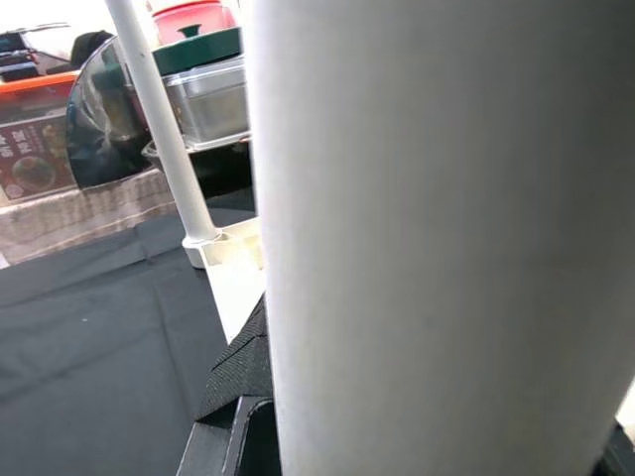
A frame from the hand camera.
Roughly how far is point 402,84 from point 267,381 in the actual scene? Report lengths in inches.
2 in
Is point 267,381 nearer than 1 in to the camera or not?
no
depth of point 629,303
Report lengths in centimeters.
5 cm
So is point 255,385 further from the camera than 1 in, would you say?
yes
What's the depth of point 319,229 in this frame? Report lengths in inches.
2 in
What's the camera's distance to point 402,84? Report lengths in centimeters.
4 cm
